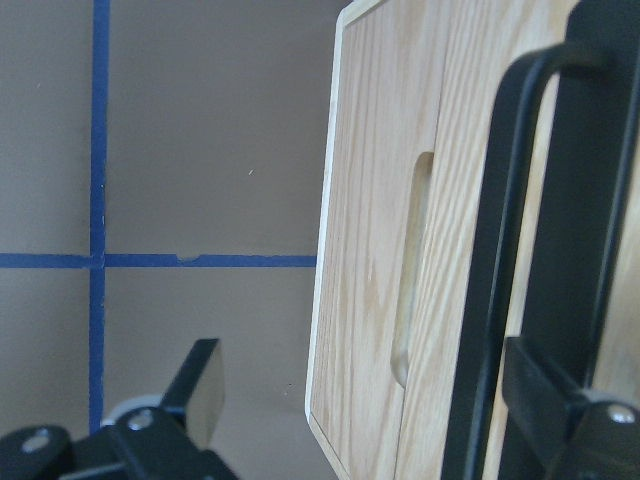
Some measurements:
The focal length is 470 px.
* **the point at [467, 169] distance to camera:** 199 millimetres
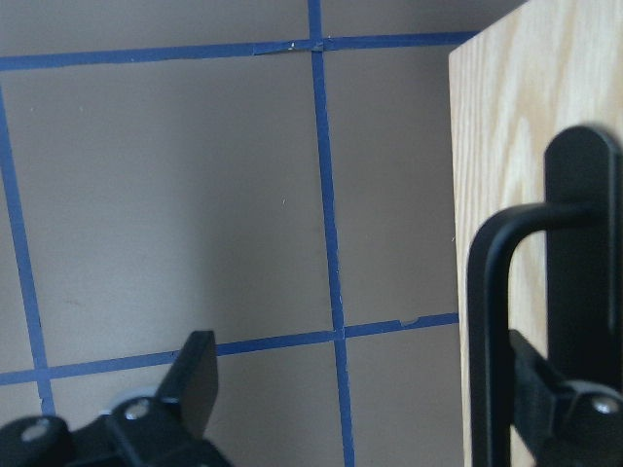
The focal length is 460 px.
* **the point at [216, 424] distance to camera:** 384 millimetres
